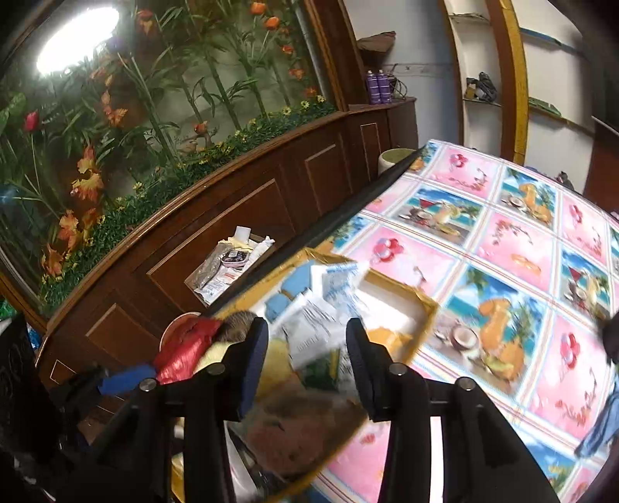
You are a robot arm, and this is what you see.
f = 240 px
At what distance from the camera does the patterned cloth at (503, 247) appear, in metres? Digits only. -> 0.254
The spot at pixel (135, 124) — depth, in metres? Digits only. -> 0.589
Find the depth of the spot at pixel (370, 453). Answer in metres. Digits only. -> 0.151
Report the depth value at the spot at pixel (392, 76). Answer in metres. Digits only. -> 1.161
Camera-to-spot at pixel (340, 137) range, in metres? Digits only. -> 1.169
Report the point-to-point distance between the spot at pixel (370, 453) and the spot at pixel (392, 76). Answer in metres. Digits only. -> 1.814
